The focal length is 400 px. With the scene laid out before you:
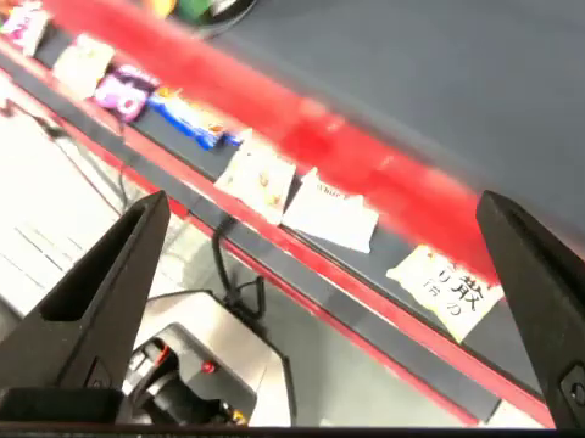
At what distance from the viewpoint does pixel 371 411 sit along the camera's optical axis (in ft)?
3.208

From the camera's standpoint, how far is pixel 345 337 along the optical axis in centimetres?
100.5

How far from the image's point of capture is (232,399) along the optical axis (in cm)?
79.0

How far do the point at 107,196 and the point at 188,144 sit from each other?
708mm

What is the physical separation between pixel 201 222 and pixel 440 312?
2.393 ft

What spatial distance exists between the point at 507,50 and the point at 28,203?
151.4 cm

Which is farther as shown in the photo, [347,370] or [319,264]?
[347,370]

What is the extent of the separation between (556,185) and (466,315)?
0.411m

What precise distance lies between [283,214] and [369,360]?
56.2 centimetres

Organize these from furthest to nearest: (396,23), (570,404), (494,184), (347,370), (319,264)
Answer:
(347,370) → (319,264) → (396,23) → (494,184) → (570,404)

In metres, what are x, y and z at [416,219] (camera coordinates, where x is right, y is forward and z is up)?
(0.060, 0.193, -0.001)

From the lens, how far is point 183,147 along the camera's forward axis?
2.281 ft

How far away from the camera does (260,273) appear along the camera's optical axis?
106.4 centimetres

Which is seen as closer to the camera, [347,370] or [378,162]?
[378,162]

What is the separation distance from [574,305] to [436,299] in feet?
1.615

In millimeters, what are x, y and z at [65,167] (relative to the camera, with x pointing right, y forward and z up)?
(-758, 1336, 172)

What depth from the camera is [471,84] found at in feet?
0.635

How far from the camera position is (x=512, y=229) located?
0.353ft

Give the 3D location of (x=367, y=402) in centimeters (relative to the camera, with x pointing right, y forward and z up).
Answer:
(18.6, 98.5, -45.3)

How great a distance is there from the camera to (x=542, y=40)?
0.199 m

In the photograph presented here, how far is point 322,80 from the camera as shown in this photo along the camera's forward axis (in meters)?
0.203

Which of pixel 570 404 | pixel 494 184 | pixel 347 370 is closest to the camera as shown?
pixel 570 404
